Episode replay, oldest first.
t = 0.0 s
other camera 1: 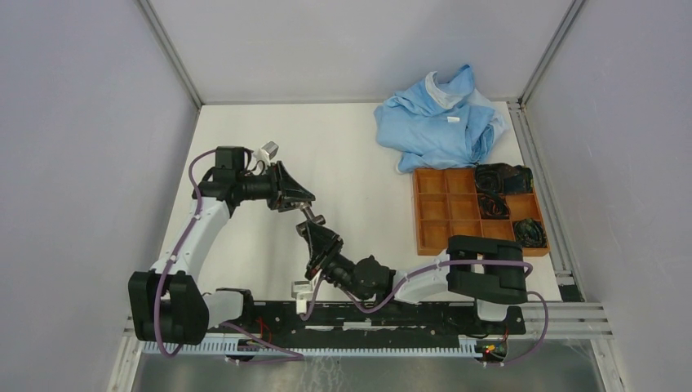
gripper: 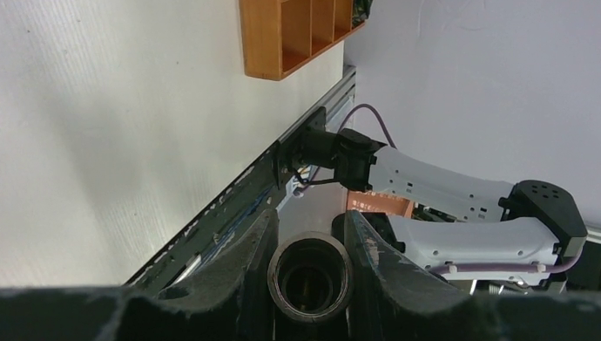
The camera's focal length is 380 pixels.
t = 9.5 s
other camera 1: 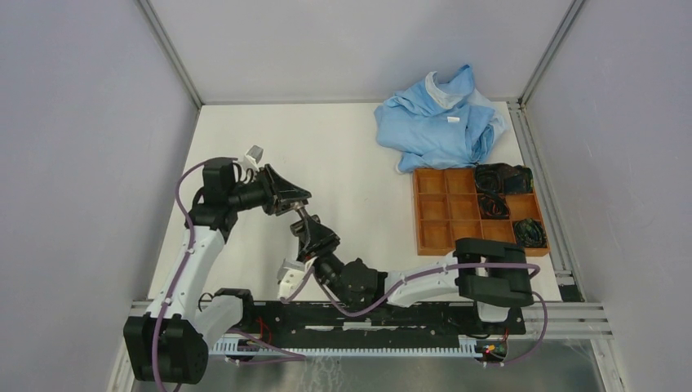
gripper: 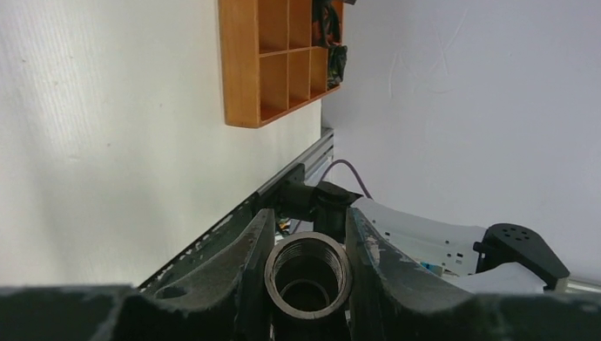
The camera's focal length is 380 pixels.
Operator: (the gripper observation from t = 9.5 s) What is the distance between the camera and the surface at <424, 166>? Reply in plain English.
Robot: Measured from the camera, the surface at <424, 166> is 34.3 inches away.
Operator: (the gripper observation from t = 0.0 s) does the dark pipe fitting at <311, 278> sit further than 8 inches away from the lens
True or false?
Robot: False.
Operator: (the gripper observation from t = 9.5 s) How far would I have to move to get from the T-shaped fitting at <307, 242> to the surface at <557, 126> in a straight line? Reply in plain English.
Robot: A straight line from the T-shaped fitting at <307, 242> to the surface at <557, 126> would be 32.2 inches long.
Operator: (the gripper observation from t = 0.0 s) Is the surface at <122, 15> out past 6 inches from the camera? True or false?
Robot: True.
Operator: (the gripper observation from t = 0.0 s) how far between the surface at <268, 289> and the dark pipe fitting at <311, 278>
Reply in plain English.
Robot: In the real scene, the surface at <268, 289> and the dark pipe fitting at <311, 278> are separated by 0.9 inches, point to point.
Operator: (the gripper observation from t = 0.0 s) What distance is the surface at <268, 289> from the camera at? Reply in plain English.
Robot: Seen from the camera, the surface at <268, 289> lies at a depth of 4.0 inches.
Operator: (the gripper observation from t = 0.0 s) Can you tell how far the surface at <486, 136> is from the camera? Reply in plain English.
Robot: From where the picture was taken, the surface at <486, 136> is about 32.5 inches away.
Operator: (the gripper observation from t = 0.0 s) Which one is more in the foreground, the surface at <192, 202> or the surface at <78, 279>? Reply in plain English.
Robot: Between the surface at <192, 202> and the surface at <78, 279>, the one that comes first in depth is the surface at <78, 279>.
